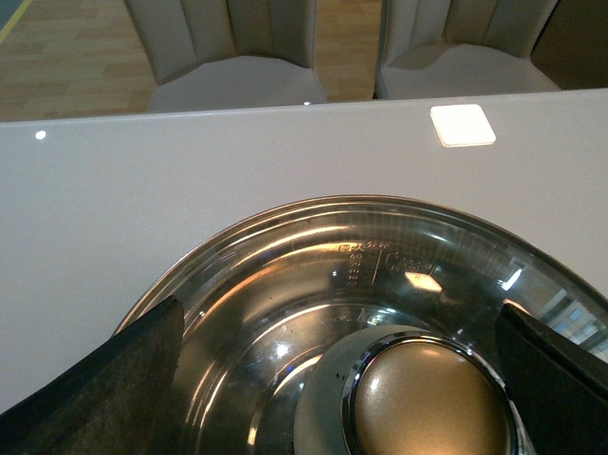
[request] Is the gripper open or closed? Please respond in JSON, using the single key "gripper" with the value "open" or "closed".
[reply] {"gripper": "open"}
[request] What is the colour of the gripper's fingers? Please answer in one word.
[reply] Black
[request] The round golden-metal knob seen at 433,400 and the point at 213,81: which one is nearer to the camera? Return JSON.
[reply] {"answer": "round golden-metal knob seen at 433,400"}
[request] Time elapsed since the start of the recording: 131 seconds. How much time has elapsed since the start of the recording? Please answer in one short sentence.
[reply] The time elapsed since the start of the recording is 131 seconds.
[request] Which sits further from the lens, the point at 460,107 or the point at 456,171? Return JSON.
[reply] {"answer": "point at 460,107"}
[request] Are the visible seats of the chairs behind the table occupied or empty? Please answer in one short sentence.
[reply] The visible chair seats are empty.
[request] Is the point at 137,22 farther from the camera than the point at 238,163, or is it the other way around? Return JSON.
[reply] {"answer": "point at 137,22"}
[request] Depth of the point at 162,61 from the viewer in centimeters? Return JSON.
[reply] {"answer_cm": 101.6}
